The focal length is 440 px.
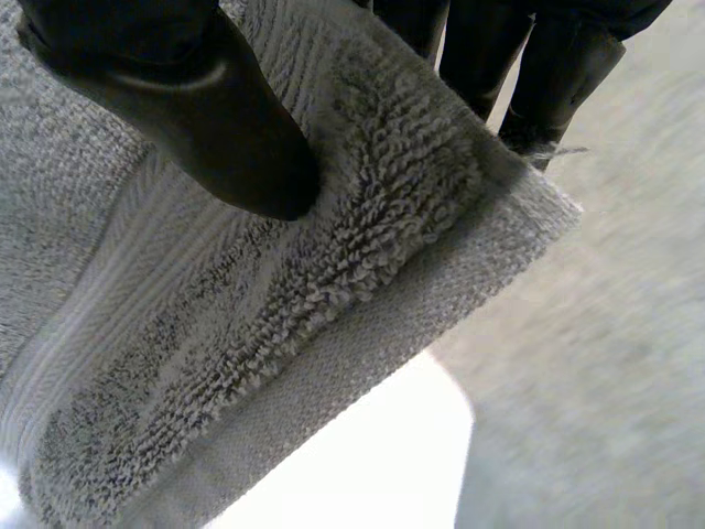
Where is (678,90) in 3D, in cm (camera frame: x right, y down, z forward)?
(42.6, -22.0, 55.6)

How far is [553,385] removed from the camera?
0.70 metres

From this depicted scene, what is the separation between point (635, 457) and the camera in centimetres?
67.8

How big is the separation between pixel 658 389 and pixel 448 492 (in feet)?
1.18

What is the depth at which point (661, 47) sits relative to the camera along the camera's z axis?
55.2 cm

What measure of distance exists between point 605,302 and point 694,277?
0.11m

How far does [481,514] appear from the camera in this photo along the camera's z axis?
31.66 inches

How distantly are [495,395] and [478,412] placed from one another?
0.155 feet

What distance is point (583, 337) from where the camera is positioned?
2.196 feet

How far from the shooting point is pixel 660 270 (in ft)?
2.00

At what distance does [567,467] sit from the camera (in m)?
0.72

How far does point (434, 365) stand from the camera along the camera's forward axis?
2.473 feet

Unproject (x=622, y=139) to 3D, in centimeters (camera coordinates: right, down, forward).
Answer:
(37.7, -16.7, 59.1)

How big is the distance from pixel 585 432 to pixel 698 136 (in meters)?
0.47

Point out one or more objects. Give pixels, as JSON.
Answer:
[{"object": "towel", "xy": [277, 310]}]
